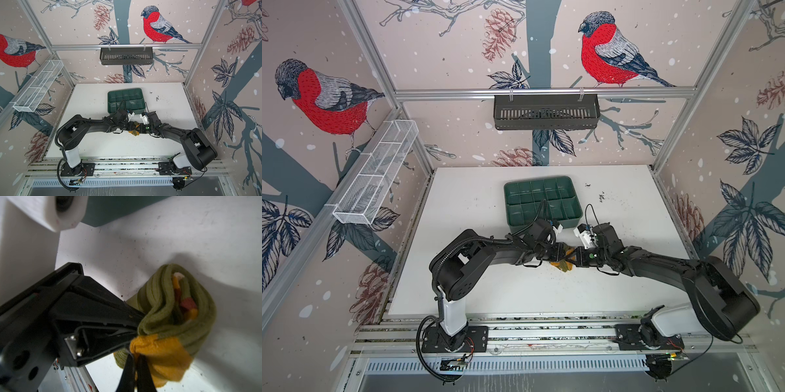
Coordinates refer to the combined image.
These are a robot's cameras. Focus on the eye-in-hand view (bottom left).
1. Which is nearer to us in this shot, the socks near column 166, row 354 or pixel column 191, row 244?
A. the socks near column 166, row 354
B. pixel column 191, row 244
A
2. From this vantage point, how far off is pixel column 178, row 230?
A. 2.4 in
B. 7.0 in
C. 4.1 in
C
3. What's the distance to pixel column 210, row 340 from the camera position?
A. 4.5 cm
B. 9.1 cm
B
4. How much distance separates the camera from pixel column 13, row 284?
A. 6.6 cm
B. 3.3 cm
A
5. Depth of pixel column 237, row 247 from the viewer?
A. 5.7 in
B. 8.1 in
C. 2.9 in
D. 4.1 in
C
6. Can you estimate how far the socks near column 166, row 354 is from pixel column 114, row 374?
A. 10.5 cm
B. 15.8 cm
B
